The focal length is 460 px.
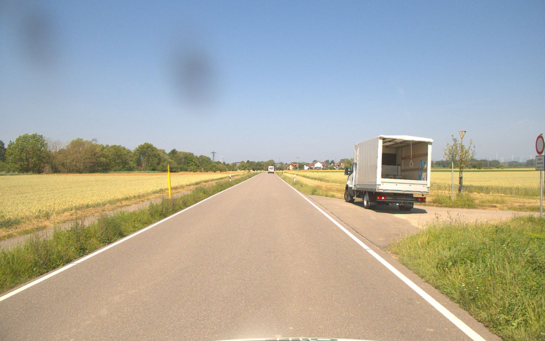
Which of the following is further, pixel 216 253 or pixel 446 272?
pixel 216 253

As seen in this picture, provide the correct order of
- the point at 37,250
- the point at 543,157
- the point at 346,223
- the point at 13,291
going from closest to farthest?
1. the point at 13,291
2. the point at 37,250
3. the point at 346,223
4. the point at 543,157

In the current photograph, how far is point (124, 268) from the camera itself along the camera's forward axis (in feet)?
24.3

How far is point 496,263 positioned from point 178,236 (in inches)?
281

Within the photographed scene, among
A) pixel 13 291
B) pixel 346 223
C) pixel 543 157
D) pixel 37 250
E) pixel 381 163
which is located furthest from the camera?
pixel 381 163

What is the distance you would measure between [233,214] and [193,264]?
27.1ft

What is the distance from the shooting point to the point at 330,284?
6183 millimetres

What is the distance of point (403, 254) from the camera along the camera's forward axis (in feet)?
27.8

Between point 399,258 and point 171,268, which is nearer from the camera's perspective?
point 171,268

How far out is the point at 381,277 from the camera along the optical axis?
6542 mm

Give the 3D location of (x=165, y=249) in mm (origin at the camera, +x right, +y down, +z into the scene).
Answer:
(-2199, 1532, 9017)

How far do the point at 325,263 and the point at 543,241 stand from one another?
567 centimetres

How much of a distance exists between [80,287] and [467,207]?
18444 mm

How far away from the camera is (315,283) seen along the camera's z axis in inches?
242

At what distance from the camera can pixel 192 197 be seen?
22999 millimetres

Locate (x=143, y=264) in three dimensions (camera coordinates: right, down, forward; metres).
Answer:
(-2.21, 1.53, 7.60)

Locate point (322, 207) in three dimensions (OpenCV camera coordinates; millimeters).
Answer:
(1825, 1514, 18241)

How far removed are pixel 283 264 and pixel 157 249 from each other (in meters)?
3.00

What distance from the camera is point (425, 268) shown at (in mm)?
6972

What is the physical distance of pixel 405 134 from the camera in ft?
58.5

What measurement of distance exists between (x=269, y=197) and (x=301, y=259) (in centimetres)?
1603

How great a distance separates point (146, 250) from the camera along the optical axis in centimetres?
903

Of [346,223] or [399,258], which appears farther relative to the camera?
[346,223]
